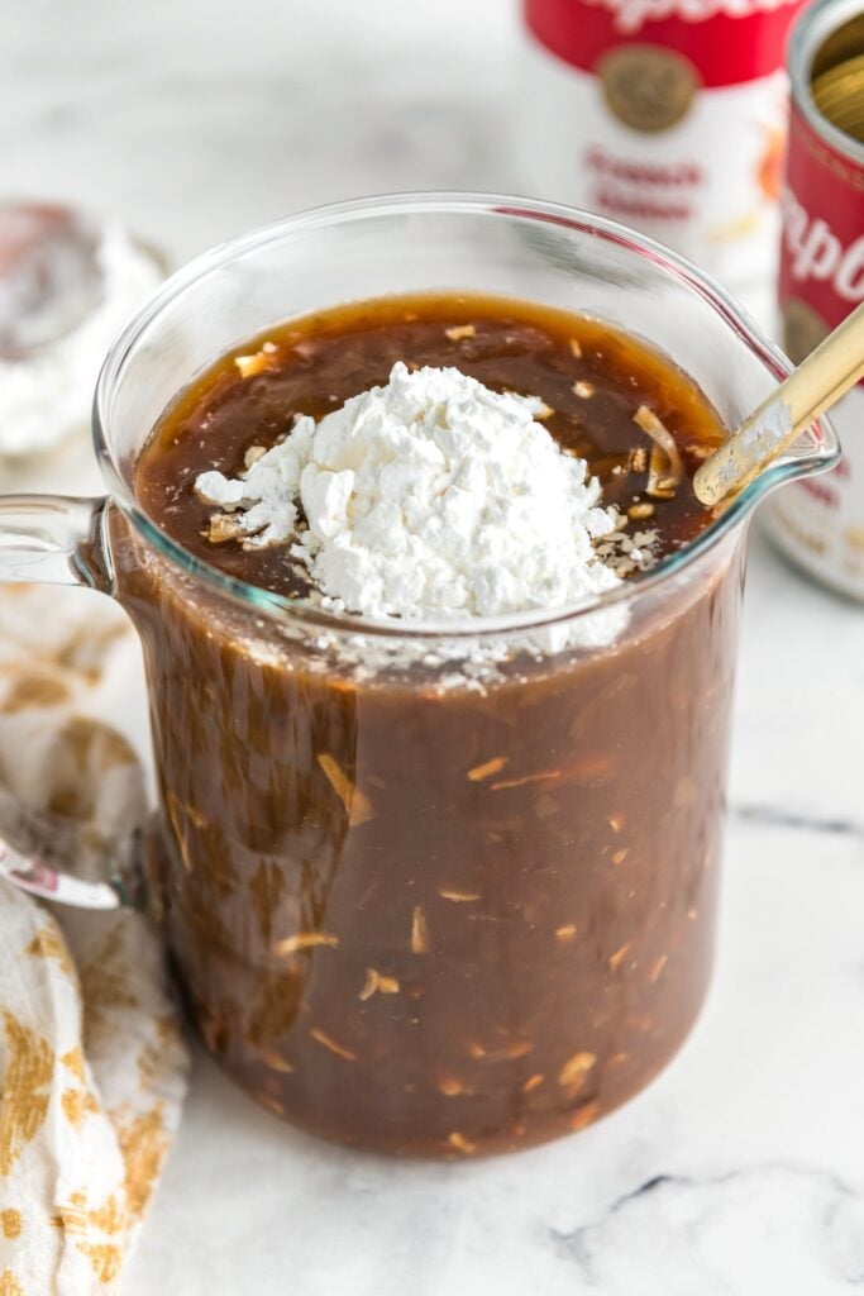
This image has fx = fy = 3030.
### Report the depth value at the gold emblem on label at [648, 86].
Close to 70.2 cm.

### What's your best estimate of how long the brown broth at [430, 803] is?
14.6 cm end to end.

### Confirm or deny: the gold emblem on label at [648, 86] is wider than 1 cm.
Yes

### Give me a length estimate for the glass rim at [434, 206].
That's around 12.5 cm.

### Give me the width of the brown broth at [430, 803], please.
Somewhere near 9.6 cm.

### What's the depth to the shredded onion at [659, 454]?
51.6 cm.

